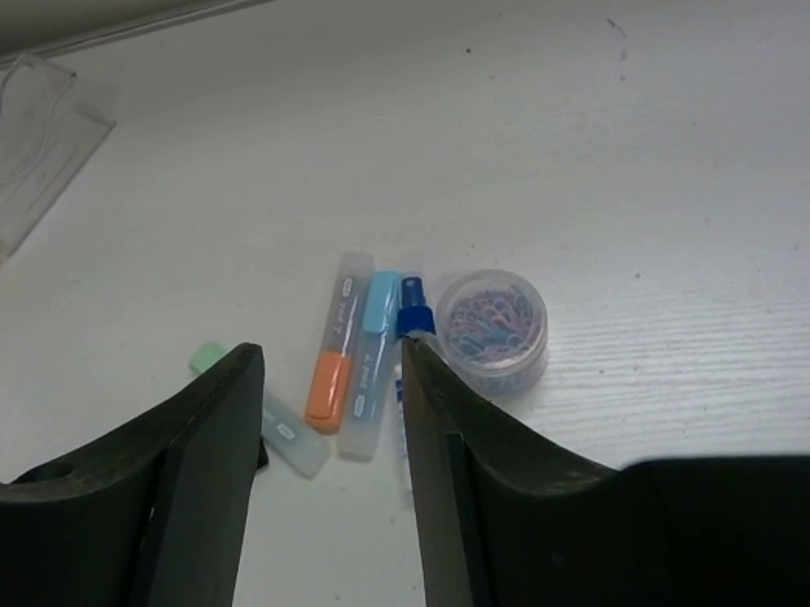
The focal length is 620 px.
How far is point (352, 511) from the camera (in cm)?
35.4
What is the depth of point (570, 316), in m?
0.37
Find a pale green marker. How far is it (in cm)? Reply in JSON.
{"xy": [285, 433], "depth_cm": 37.3}
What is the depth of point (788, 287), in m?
0.34
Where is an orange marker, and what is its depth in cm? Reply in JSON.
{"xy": [327, 394], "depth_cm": 37.4}
